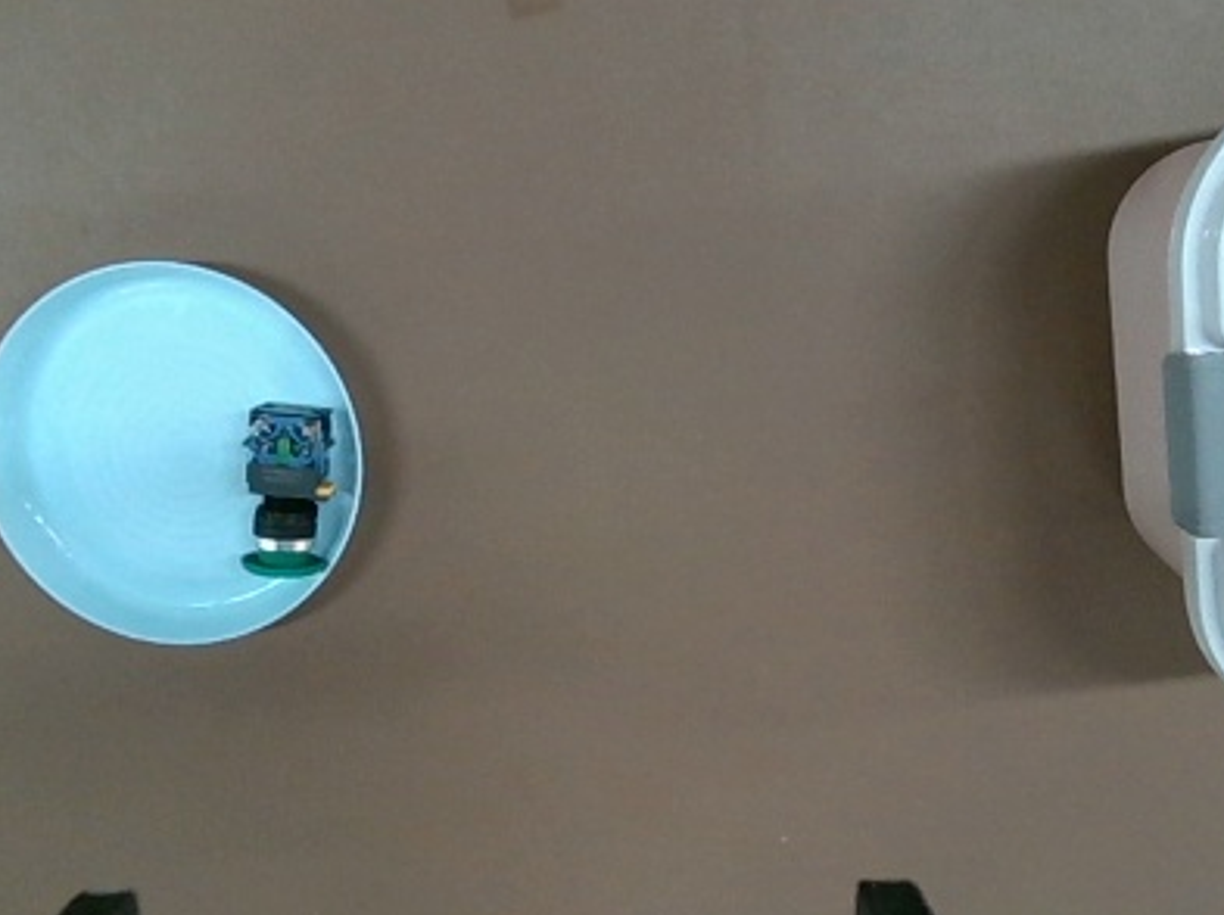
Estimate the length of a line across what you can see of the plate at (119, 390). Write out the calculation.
Actual size ≈ 18.3 cm
Edge pixels: (168, 262), (168, 642)
Size in pixels = 642 - 262 = 380 px
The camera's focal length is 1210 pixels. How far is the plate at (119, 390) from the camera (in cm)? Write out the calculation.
Depth = focal length · actual size / size in pixels = 1210 · 18.3 / 380 = 58.3 cm
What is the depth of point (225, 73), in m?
0.547
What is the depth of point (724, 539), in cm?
58.2
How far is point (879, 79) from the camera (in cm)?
53.6
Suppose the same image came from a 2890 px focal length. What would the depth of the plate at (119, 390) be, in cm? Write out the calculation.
Depth = focal length · actual size / size in pixels = 2890 · 18.3 / 380 = 139.2 cm
